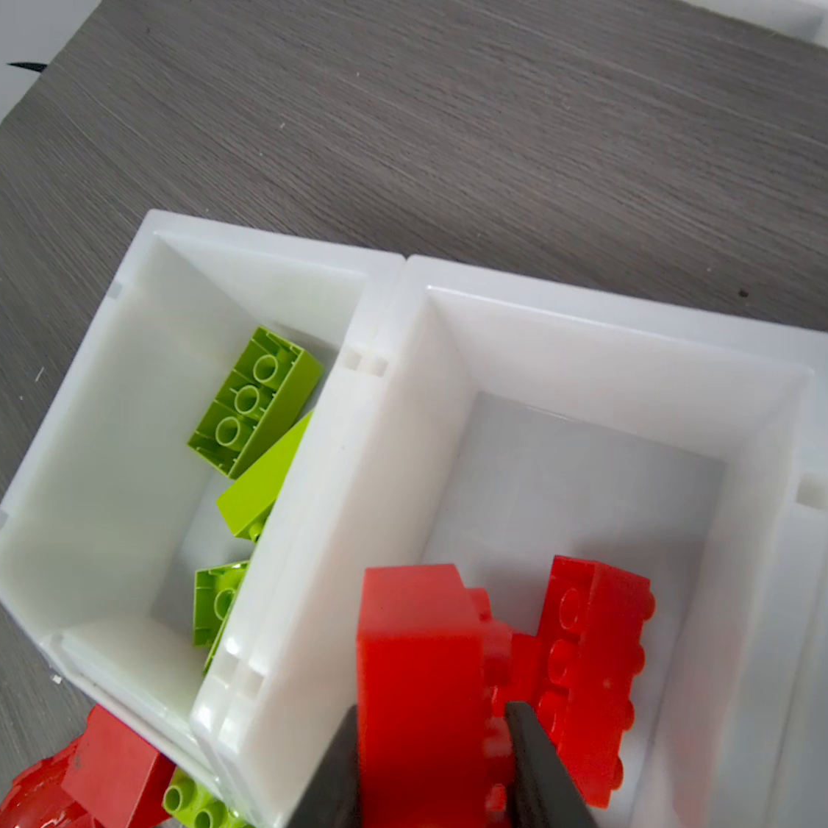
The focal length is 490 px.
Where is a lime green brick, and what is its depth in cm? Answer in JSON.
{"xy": [263, 393], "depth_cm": 23.0}
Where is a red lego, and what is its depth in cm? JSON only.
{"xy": [121, 773], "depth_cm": 19.1}
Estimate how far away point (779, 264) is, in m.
0.198
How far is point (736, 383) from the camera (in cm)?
12.7
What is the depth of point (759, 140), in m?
0.215
